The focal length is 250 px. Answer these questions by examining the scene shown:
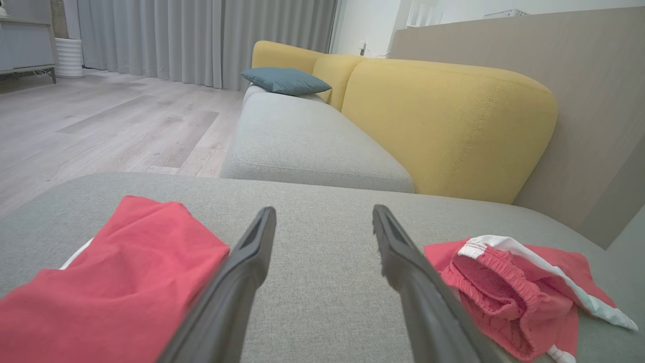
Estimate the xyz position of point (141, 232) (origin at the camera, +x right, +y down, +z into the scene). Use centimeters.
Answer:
(-16.2, 3.5, 21.6)

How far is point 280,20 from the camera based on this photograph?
10.314ft

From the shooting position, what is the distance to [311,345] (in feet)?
0.671

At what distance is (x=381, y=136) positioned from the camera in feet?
3.484

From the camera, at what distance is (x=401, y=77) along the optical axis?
38.40 inches

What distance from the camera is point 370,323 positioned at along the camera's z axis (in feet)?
0.756

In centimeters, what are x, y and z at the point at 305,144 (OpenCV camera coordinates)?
(-5.0, -14.0, 71.8)

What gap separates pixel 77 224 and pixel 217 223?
158 mm

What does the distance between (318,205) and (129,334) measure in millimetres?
288

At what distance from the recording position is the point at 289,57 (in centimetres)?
259.3

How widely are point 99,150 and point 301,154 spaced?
1.163m

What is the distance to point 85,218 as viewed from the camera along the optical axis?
286 mm

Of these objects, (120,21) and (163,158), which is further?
(120,21)

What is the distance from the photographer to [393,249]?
0.077 meters

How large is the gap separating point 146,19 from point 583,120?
13.261 ft

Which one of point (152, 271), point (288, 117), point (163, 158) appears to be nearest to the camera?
point (152, 271)

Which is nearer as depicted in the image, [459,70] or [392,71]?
[459,70]
